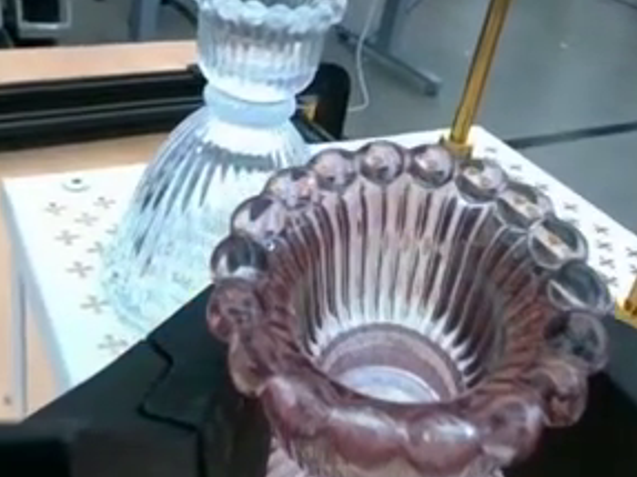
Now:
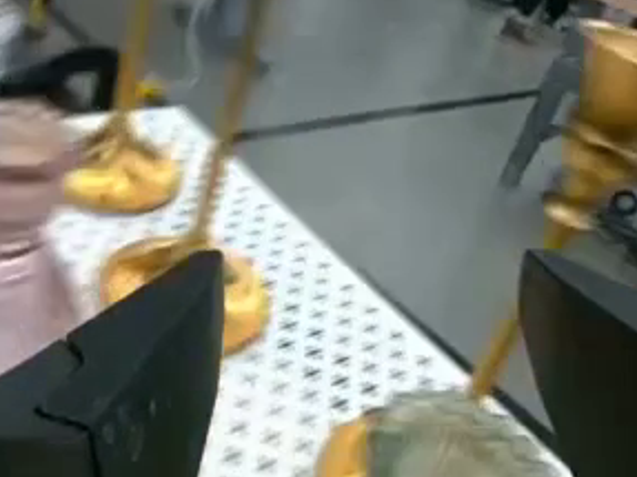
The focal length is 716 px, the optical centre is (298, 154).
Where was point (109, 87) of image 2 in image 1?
[330, 109]
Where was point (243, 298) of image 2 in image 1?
out of view
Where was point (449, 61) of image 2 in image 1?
[630, 78]
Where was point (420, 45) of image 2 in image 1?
[596, 63]
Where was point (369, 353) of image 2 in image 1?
out of view
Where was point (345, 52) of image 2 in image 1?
[515, 72]
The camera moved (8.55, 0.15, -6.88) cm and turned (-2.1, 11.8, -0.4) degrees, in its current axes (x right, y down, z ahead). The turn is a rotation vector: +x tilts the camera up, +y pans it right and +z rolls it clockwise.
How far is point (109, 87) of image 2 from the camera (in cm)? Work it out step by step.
Same point in image 1: (330, 109)
Lens distortion: small
Corrected for the turn = (330, 109) rotated by (2.1, -11.8, 0.4) degrees = (182, 81)
Shift in x = 182 - 109 = 73 px
Pixels from centre = 182 - 298 = -116 px
Depth = (focal length × move right - pixels from centre × move ahead) / shift = (716 × 8.55 - (-116) × (-6.88)) / 73 = (6121.8 - 798.08) / 73 = 5323.72 / 73 = 72.9 cm
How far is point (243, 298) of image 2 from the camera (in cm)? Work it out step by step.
Same point in image 1: out of view, so can't triangulate
Estimated depth ≈ 28.0 cm
